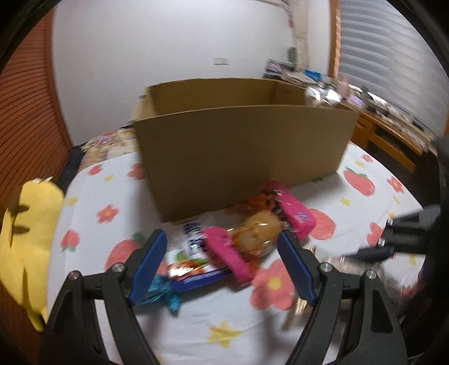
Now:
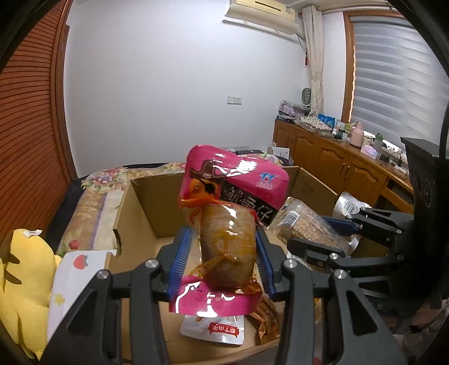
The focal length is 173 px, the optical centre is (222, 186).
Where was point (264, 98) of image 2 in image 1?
[250, 58]
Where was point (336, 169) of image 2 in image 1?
hidden
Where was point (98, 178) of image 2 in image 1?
[97, 141]
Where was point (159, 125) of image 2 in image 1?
hidden
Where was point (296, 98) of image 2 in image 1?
[281, 56]
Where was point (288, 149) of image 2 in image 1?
hidden
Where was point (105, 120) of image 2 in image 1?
[97, 93]
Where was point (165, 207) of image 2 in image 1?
[173, 108]
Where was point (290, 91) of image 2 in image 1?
[276, 50]
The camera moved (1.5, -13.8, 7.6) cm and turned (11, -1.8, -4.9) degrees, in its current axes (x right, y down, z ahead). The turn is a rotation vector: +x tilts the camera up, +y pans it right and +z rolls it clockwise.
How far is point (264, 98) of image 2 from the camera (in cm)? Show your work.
Same point in image 1: (250, 58)
Lens distortion: too large to triangulate
Depth ~ 187.4 cm
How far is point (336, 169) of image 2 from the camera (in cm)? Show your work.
Same point in image 1: hidden, so can't triangulate
Depth ~ 129.1 cm
